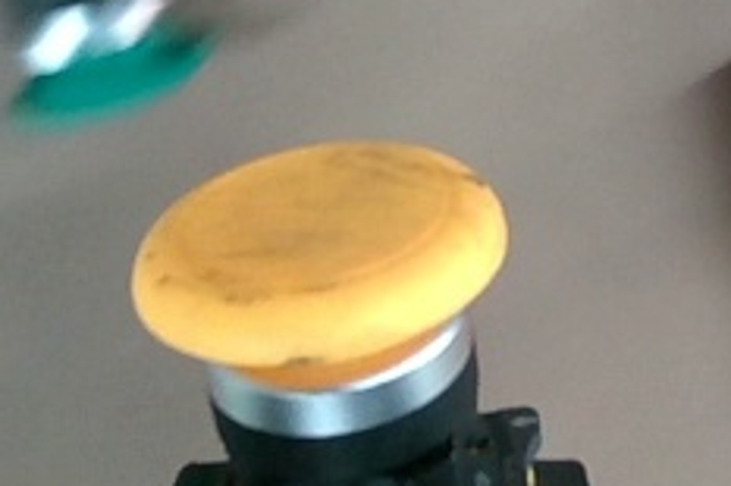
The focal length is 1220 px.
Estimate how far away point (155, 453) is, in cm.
27.8
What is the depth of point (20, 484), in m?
0.28
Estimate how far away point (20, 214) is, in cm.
25.9
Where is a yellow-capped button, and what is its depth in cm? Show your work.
Pixel: (302, 268)
Opposite edges: (153, 333), (491, 189)
Size in pixels = √((491 − 153)² + (333 − 189)²) = 367 px
Physical size ≈ 3.6 cm
Distance = focal length × physical size / size in pixels = 1220 × 3.6 / 367 = 12.0 cm
